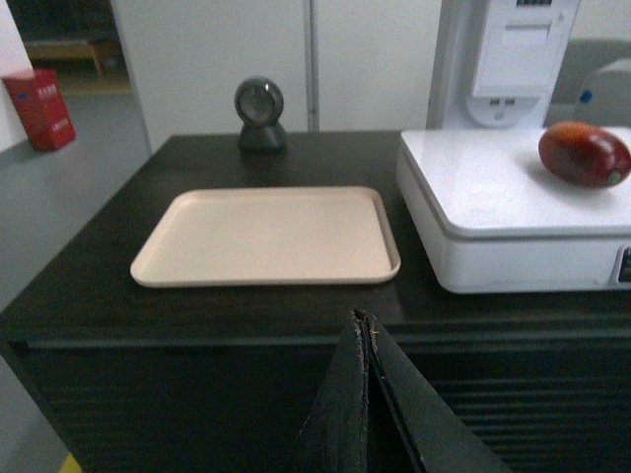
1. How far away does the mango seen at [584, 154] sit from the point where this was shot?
390mm from the camera.
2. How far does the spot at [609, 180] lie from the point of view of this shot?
The spot at [609, 180] sits about 378mm away.
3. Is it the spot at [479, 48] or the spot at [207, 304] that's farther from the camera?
I'd go with the spot at [479, 48].
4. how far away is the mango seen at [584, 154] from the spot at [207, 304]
408mm
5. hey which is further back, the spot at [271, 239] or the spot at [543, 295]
It would be the spot at [271, 239].
